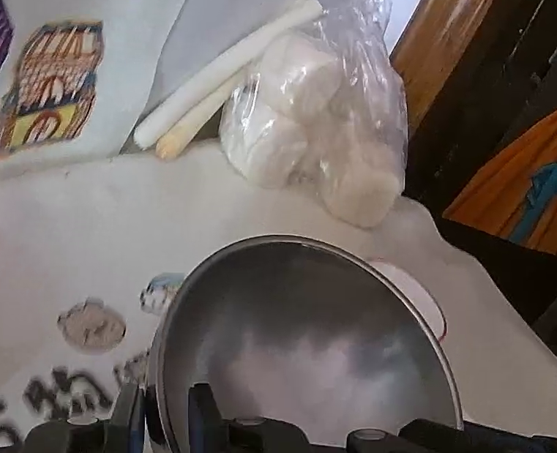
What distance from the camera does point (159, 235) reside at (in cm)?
38.8

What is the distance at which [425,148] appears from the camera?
821 mm

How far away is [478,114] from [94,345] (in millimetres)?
786

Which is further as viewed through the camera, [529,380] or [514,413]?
[529,380]

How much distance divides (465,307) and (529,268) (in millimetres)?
886

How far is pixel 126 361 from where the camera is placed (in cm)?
28.5

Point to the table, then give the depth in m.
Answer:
(3,263), 0.289 m

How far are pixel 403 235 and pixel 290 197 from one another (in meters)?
0.15

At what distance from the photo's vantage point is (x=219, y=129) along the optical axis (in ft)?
1.71

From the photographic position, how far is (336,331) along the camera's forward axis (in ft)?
0.71

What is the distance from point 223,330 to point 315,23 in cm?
38.5

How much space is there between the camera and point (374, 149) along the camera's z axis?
515 millimetres

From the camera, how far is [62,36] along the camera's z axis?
1.054 ft

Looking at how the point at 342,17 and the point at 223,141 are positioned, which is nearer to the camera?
the point at 342,17

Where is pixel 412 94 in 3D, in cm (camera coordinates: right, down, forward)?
(17.4, -16.7, 67.1)

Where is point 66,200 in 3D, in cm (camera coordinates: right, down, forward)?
(-14.8, -2.0, 36.4)

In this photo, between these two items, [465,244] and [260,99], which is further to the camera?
[465,244]

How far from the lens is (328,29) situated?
0.48 m
